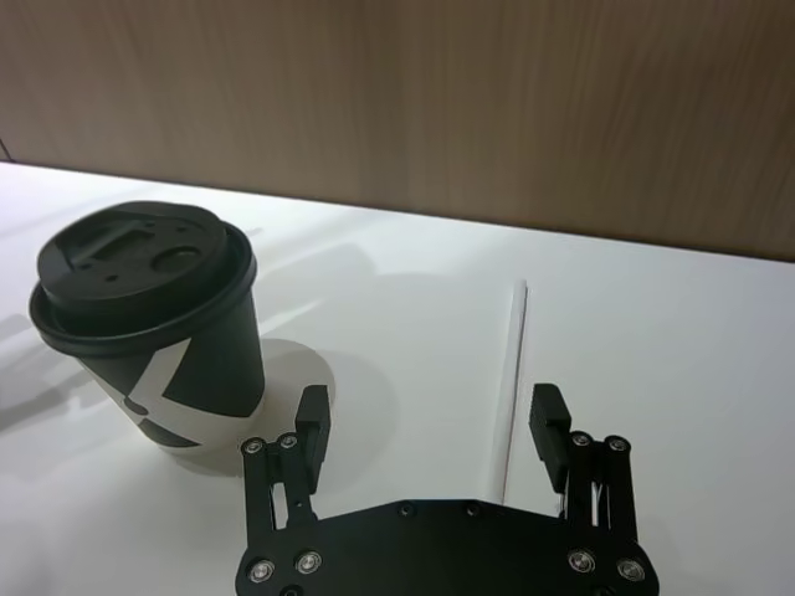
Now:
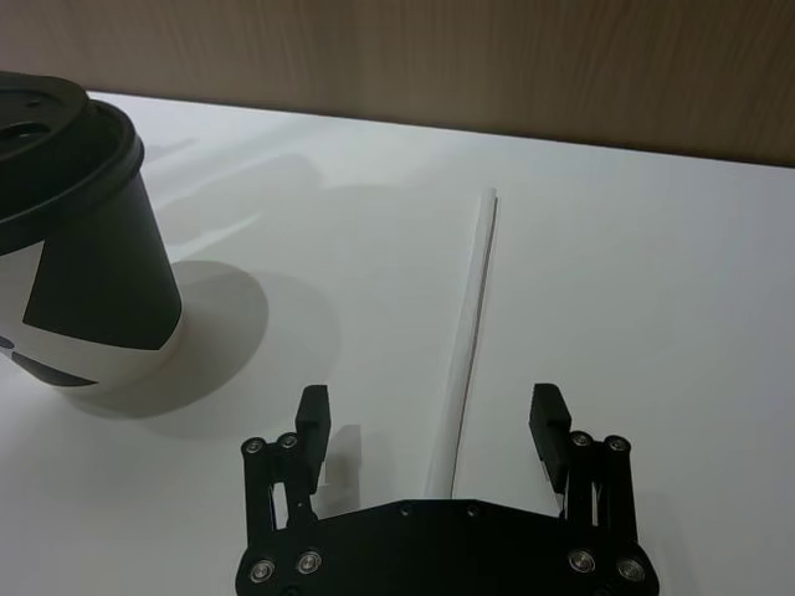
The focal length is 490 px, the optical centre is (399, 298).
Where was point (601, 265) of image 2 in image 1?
[621, 349]
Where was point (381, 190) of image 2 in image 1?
[427, 278]
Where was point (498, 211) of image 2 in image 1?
[529, 299]
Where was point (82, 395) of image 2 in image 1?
[183, 454]
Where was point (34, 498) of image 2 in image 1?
[149, 541]
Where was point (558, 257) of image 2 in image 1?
[583, 342]
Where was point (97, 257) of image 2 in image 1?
[220, 346]
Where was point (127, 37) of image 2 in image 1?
[210, 143]
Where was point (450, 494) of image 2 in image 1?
hidden
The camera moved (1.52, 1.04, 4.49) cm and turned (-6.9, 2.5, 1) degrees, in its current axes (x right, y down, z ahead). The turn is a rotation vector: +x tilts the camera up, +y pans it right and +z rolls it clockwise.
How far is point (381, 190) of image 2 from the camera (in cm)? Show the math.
Match in image 1: (427, 278)
Lens distortion: small
With the camera's turn undone = (427, 278) rotated by (6.9, -2.5, -1) degrees = (405, 218)
Parallax in y = 218 − 190 = 28 px
Pixels from centre = 218 − 298 = -80 px
Depth = (focal length × move down − pixels from centre × move ahead) ÷ parallax = (490 × 1.04 − (-80) × 4.49) ÷ 28 = (509.6 − (-359.2)) ÷ 28 = 868.8 ÷ 28 = 31.0 cm
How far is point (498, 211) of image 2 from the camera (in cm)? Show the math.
Match in image 1: (529, 299)
Lens distortion: small
With the camera's turn undone = (529, 299) rotated by (6.9, -2.5, -1) degrees = (507, 238)
Parallax in y = 238 − 211 = 27 px
Pixels from centre = 238 − 298 = -60 px
Depth = (focal length × move down − pixels from centre × move ahead) ÷ parallax = (490 × 1.04 − (-60) × 4.49) ÷ 27 = (509.6 − (-269.4)) ÷ 27 = 779 ÷ 27 = 28.9 cm
